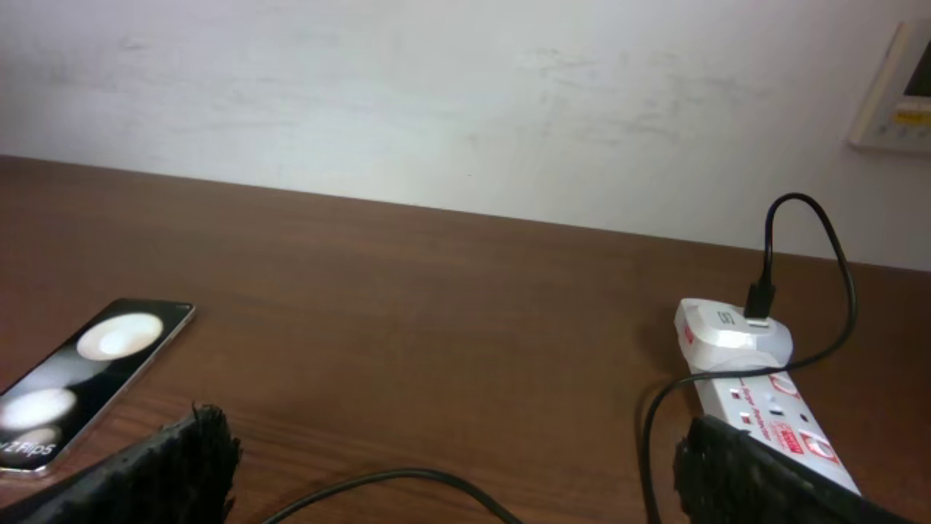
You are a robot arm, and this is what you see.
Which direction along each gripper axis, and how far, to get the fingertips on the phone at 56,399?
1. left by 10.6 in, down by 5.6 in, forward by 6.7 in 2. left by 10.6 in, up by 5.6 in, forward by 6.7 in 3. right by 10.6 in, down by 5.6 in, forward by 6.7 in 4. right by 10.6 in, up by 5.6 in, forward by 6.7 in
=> 1
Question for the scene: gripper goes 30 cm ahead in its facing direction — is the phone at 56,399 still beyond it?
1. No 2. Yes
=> 1
